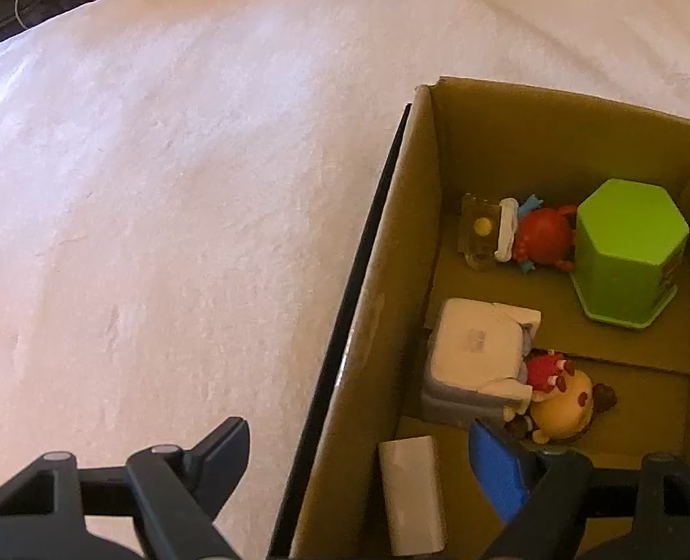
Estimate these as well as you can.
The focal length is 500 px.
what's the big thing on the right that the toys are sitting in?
an open cardboard box
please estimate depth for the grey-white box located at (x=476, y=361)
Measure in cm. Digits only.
18.5
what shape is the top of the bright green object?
Its top is a hexagon.
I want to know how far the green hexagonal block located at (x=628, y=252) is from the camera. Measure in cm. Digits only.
17.8
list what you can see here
cardboard box, small toys, coloured blocks, pale cloth, black gripper fingers
